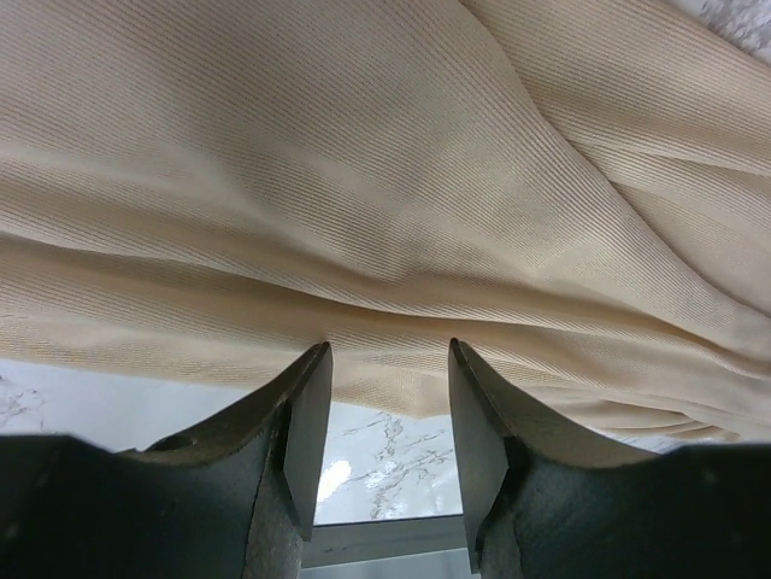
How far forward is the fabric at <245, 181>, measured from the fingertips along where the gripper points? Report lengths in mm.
approx. 21 millimeters
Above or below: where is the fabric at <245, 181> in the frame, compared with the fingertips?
above
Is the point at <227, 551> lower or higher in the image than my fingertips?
lower
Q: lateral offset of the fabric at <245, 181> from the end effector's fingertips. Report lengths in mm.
37 millimeters to the left
